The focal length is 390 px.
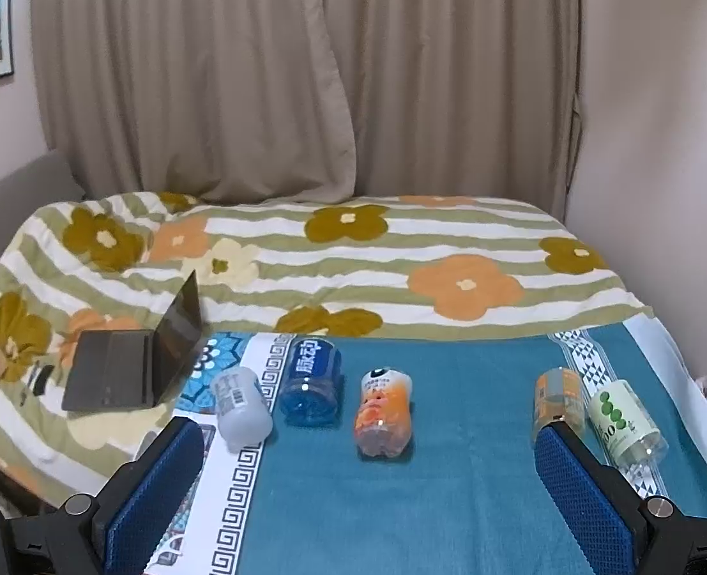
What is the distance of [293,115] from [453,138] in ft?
2.011

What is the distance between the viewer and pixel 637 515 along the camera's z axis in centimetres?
5.8

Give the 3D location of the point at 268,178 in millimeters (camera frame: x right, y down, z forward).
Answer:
(-329, -422, 1460)

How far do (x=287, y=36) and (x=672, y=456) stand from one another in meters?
1.467

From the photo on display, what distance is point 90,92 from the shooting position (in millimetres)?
1177

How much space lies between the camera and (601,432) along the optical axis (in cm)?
35.4

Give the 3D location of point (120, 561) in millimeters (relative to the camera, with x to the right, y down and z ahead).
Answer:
(-51, 57, 58)

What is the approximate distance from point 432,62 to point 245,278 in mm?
1007

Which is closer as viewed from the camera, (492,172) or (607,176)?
(607,176)

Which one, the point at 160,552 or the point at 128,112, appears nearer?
the point at 160,552

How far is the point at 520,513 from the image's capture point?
1.025 feet

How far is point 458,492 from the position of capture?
1.121 feet

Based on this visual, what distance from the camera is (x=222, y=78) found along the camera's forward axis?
123.8 cm

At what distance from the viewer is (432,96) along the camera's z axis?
52.42 inches

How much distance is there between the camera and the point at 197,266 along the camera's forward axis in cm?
109.4

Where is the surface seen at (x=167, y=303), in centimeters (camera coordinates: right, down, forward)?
(-49.0, 3.6, 95.7)

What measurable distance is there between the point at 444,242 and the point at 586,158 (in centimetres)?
72.3

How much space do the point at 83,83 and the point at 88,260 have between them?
0.801 m

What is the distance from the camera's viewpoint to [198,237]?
121.1cm

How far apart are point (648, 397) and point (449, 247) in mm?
749

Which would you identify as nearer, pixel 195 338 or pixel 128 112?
pixel 195 338

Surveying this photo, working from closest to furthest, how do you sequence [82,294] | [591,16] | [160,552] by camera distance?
[160,552]
[82,294]
[591,16]

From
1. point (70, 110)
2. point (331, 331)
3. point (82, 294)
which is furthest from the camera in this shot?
point (70, 110)
